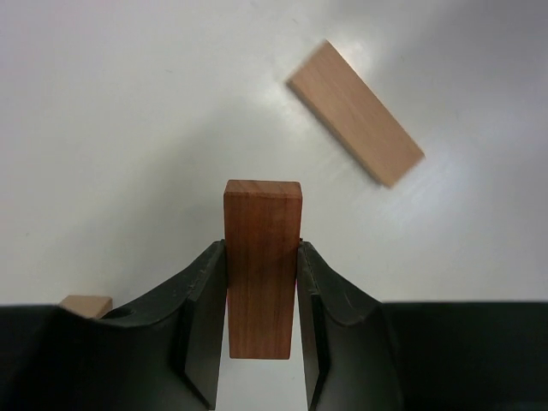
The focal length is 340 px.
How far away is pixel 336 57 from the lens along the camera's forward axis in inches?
7.36

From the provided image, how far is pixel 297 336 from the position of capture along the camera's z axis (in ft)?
0.784

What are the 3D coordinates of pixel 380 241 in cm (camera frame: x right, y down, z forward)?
(7.0, 2.4, 22.6)

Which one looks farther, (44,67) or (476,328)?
(44,67)

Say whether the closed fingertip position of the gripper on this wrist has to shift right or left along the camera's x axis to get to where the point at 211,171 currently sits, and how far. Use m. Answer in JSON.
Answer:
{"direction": "left", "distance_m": 0.034}

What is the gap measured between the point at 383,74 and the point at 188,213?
0.486 feet

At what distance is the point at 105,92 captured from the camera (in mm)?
197

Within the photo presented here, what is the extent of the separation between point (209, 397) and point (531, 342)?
97 mm

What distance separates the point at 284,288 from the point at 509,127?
0.183 metres

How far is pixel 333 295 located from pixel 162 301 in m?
0.042

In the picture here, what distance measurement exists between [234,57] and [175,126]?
5.4cm

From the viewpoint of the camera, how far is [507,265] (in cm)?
23.5

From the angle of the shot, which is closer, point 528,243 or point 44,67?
point 44,67

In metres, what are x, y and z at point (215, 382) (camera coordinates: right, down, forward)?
(-0.021, 0.060, 0.114)

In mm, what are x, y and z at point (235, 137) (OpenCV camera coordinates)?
(-26, -42, 206)

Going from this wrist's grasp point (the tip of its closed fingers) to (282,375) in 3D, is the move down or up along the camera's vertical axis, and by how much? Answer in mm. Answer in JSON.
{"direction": "down", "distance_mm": 106}

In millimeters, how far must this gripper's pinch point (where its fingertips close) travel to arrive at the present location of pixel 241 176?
74

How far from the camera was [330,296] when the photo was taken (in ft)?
0.274

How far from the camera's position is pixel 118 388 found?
0.171 ft

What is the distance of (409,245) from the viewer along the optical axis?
0.228 meters

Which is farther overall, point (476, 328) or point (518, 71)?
point (518, 71)

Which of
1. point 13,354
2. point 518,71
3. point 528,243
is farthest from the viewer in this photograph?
point 528,243

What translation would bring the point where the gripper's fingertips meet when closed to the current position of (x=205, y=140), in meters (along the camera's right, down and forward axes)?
(-0.037, -0.058, 0.057)

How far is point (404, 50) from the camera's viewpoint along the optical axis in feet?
0.656

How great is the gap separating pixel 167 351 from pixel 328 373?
1.27 inches

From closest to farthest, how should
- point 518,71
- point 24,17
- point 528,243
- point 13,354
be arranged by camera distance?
point 13,354
point 24,17
point 518,71
point 528,243

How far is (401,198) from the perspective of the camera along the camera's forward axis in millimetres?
220
